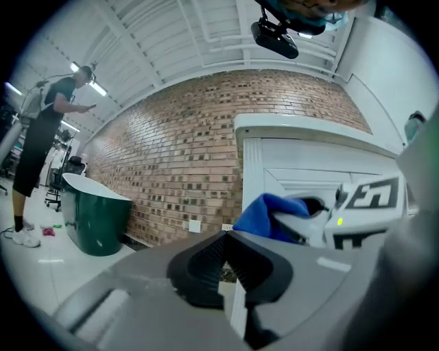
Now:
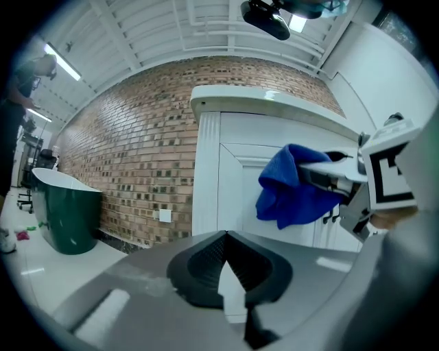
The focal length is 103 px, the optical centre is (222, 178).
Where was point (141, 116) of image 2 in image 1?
[170, 131]
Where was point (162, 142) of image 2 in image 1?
[192, 157]
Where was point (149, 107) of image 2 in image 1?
[177, 124]
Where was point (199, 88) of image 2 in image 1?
[241, 117]
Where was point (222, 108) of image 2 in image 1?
[262, 135]
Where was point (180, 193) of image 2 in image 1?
[210, 205]
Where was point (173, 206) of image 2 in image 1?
[203, 217]
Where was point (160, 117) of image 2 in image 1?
[188, 133]
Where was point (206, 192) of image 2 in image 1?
hidden
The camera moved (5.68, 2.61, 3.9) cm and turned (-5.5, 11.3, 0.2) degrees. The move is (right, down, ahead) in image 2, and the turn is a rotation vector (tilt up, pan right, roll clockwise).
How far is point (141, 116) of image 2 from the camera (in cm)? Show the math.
Same point in image 1: (170, 131)
Lens distortion: too large to triangulate
Depth by eye ~ 78.4 cm
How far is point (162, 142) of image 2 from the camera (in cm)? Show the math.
Same point in image 1: (192, 157)
Lens distortion: too large to triangulate
Depth by eye ~ 72.7 cm
